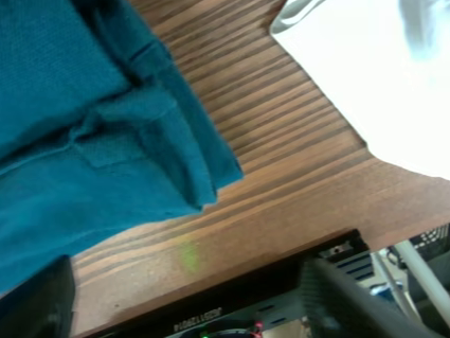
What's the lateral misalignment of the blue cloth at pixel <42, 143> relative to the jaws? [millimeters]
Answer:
About 58 mm left.
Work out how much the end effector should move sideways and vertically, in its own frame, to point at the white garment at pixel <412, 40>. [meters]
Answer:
Move 0.098 m right and 0.051 m up.
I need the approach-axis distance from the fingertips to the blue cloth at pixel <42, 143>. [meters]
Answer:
Something like 0.046 m.
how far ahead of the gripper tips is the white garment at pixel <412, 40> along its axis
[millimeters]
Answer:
89 mm from the fingertips.
